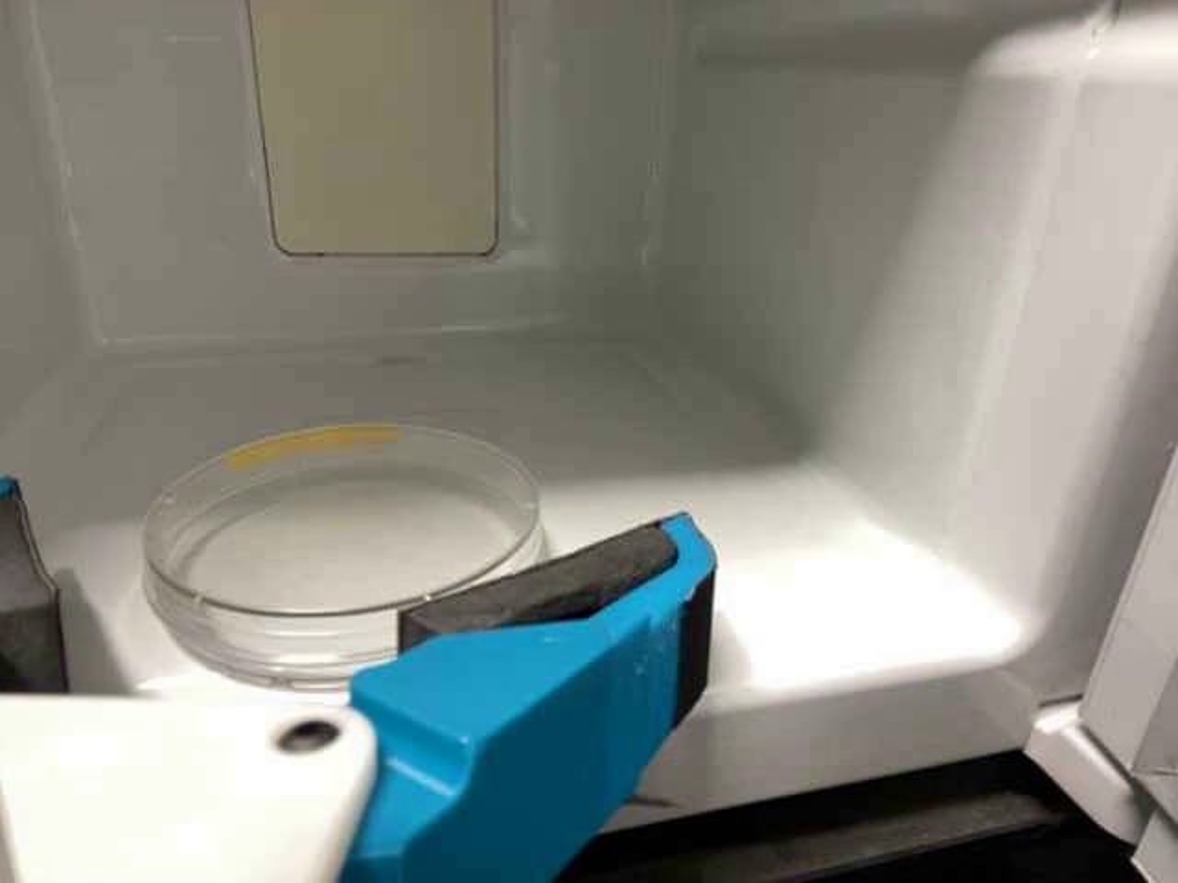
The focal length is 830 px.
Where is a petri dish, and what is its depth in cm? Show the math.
Pixel: (288, 550)
Edges: (173, 634), (491, 445)
Size in pixels = √((491 − 173)² + (634 − 445)²) = 370 px
Physical size ≈ 10.0 cm
Depth = focal length × physical size ÷ size in pixels = 830 × 10.0 ÷ 370 = 22.4 cm
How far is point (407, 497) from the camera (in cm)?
25.3
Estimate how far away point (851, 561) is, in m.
0.241
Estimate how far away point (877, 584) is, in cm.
23.1
